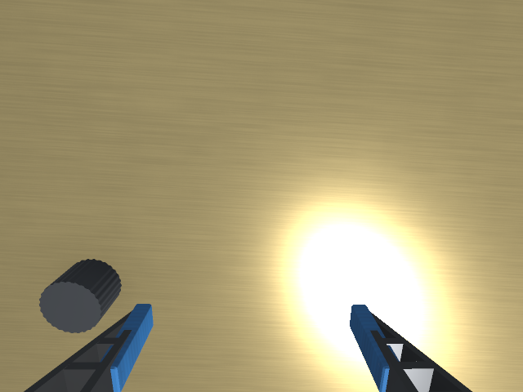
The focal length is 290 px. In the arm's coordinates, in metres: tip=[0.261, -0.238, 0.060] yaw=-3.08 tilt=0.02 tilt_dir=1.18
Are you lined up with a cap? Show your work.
Cap: at (80, 296)
Going straight down, the gripper lands at: (254, 218)
Offset right in the picture ≈ -0.118 m
Offset up in the picture ≈ -0.046 m
Picture right, in the arm's axes = (cos(yaw), sin(yaw)) = (cos(-3.08), sin(-3.08)) = (-0.998, -0.062)
Picture up, in the arm's axes = (-sin(yaw), cos(yaw)) = (0.062, -0.998)
Move = offset right · picture right + offset up · picture up = -0.118 · (-0.998, -0.062) + (-0.046) · (0.062, -0.998) = (0.115, 0.053) m
Target = tip + move = (0.261, -0.238) + (0.115, 0.053) = (0.376, -0.185) m
Length of the move = √(0.115² + 0.053²) = 0.127 m
Lined up (within 0.02 m)? 0.127 ≥ 0.02, so no
